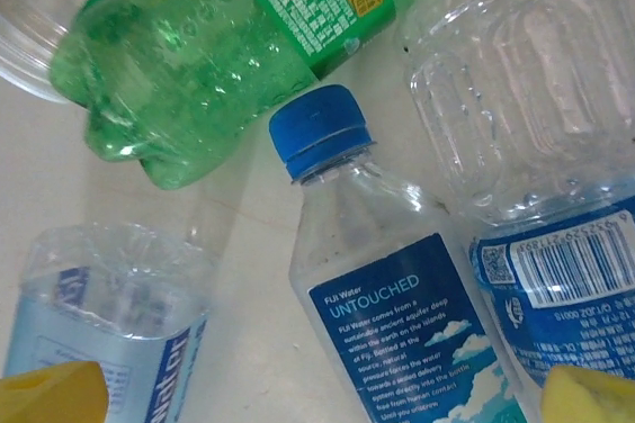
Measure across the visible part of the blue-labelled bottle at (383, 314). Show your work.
Actual size ≈ 4.7 cm
Edges: (320, 340), (473, 278)
Size in the image = √((473 - 320)² + (340 - 278)²) = 165 px
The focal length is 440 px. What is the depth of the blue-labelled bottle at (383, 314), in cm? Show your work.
Depth = focal length · actual size / size in the image = 440 · 4.7 / 165 = 12.5 cm
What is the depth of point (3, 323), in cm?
21.0
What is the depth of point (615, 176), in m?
0.10
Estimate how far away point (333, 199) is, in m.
0.13
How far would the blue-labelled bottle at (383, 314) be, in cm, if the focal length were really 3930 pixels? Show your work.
Depth = focal length · actual size / size in the image = 3930 · 4.7 / 165 = 111.9 cm
